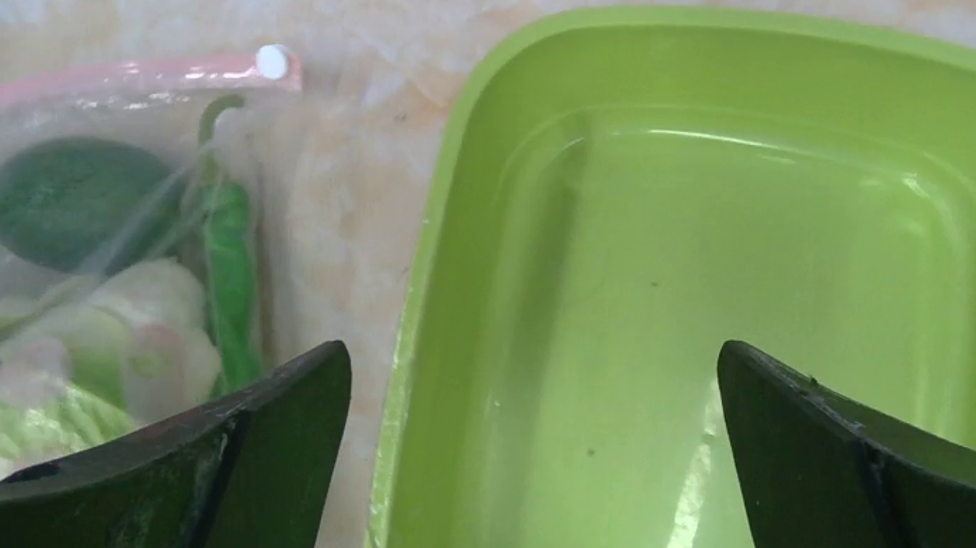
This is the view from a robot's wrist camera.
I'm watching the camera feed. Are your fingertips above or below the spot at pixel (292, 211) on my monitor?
below
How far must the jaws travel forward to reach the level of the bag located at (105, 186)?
13.8 cm
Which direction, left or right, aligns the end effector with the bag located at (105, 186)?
left
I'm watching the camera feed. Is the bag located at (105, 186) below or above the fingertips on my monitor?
above
